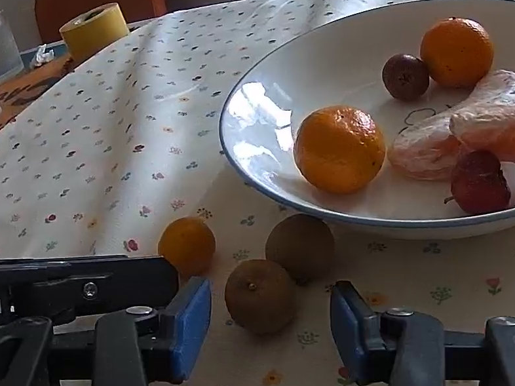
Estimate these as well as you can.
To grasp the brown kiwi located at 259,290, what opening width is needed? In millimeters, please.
25

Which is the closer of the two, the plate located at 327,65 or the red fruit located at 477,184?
red fruit

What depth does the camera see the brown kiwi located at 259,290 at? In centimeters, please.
17.0

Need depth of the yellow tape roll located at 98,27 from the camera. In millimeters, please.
535

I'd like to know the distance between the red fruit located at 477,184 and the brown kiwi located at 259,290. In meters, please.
0.091

